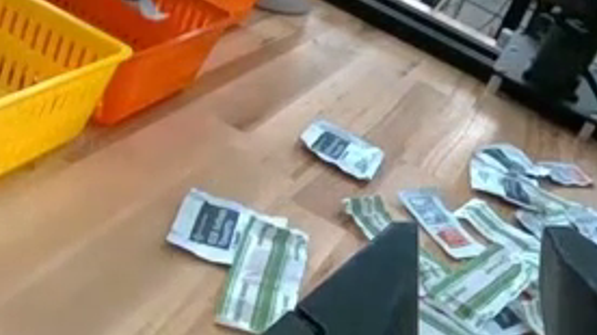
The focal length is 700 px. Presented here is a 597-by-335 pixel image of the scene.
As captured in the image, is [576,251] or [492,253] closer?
[576,251]

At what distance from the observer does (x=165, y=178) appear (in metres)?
0.400

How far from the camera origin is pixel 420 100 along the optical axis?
24.70 inches

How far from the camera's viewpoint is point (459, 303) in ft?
1.242

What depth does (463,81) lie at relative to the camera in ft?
2.333

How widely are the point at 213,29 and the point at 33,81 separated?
107 mm

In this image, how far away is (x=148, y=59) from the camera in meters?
0.398

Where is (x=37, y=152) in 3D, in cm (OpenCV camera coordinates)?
(-12.6, -0.8, 37.0)

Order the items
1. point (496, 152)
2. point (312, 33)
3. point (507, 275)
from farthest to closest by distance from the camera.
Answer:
point (312, 33)
point (496, 152)
point (507, 275)

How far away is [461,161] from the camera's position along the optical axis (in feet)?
1.793

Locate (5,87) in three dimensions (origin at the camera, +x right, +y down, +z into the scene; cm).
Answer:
(-15.7, -4.4, 41.2)

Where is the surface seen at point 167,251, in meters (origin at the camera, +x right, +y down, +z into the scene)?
(-0.060, 0.040, 0.350)

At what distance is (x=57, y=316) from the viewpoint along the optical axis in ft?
0.979

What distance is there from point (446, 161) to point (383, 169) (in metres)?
0.073

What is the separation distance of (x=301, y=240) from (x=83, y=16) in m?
0.244

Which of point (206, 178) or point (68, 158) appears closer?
point (68, 158)

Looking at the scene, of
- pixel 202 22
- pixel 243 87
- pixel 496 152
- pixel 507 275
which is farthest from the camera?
pixel 496 152

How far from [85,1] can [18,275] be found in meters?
0.256

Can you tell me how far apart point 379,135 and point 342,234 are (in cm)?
14.9

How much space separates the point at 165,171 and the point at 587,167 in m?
0.410

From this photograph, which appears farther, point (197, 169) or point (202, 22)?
point (202, 22)

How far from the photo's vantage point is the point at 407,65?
691 millimetres

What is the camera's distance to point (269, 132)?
1.582 feet
